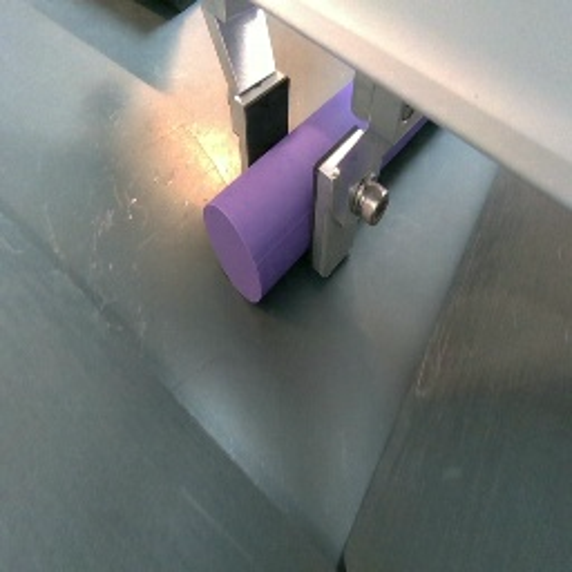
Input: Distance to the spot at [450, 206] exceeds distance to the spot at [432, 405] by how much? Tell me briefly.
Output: It's 56 mm deeper.
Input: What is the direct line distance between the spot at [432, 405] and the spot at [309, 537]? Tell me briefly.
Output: The distance is about 47 mm.
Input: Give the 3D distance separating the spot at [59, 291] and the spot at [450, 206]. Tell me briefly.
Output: Looks like 162 mm.
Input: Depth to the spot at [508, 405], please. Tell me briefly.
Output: Looks like 88 mm.
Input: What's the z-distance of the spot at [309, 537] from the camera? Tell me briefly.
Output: About 104 mm from the camera.
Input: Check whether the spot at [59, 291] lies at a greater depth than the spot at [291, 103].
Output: nope
